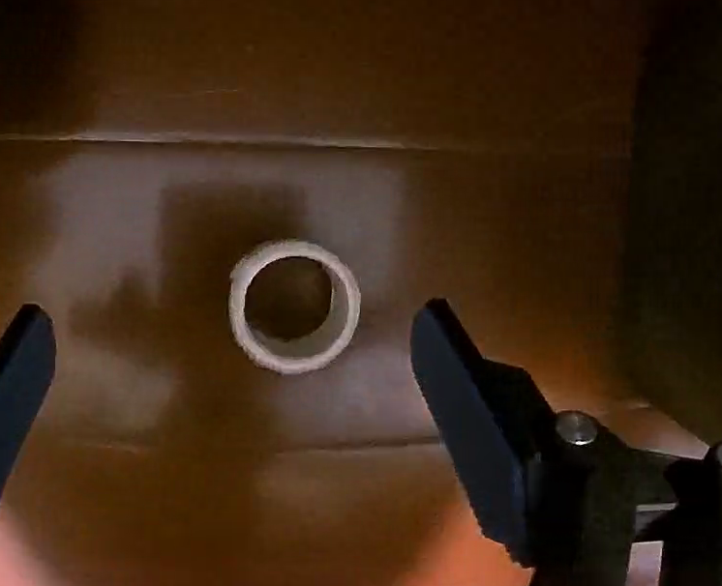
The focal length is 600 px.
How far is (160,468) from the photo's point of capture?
148 mm

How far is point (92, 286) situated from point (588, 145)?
5.34 inches

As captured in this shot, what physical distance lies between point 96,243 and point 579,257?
4.99 inches

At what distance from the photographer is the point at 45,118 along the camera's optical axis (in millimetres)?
123

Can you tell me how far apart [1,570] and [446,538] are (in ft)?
0.44

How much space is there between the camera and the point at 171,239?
0.449 ft

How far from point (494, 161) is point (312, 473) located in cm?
9.4

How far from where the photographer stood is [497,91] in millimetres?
145

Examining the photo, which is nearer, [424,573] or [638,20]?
[638,20]

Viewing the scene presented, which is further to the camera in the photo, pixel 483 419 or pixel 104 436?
pixel 104 436

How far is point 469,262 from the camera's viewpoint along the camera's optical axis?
152 mm

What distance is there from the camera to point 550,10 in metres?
0.14

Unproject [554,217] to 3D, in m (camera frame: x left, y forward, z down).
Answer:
(-0.053, 0.155, -0.018)

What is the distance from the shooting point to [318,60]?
135 millimetres

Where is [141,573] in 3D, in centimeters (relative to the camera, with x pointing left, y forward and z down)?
(5.8, 15.3, 8.6)

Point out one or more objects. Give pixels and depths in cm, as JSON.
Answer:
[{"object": "small white tape roll", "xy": [294, 306], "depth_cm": 14.5}]

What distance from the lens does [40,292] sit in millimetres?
133

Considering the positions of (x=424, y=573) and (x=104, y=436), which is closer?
(x=104, y=436)
